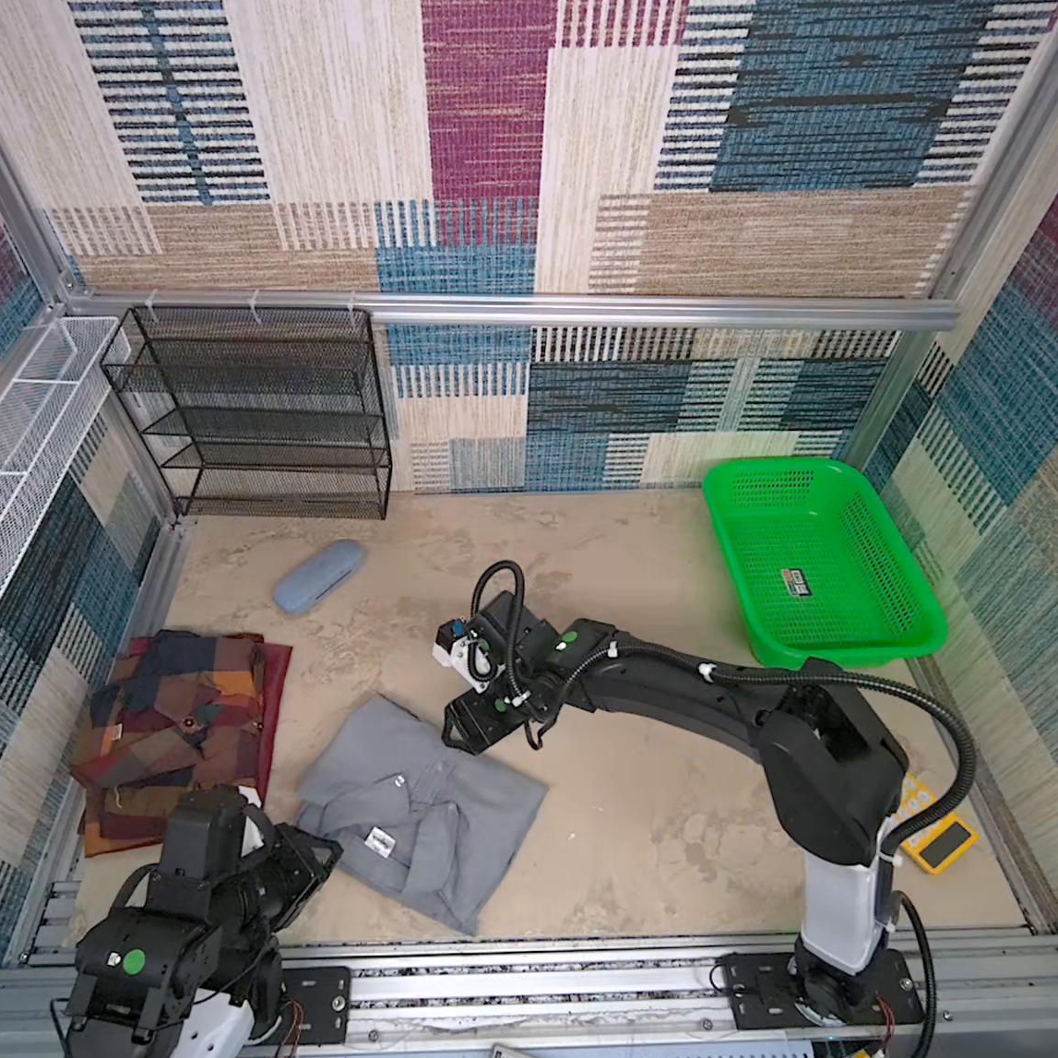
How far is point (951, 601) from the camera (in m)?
0.996
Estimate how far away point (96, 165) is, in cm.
83.1
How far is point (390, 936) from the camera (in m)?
0.803
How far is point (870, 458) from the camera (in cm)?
118.9
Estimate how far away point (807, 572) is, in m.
1.121
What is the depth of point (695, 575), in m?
1.130
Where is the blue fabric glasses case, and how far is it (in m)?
(337, 563), 1.113 m
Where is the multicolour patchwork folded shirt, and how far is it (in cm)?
(123, 714), 91.9 cm
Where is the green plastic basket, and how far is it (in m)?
(819, 575), 1.117 m
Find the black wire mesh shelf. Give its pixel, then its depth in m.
(243, 411), 1.131 m
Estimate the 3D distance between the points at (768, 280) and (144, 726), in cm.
103.6
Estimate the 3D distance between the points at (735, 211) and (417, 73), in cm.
42.8
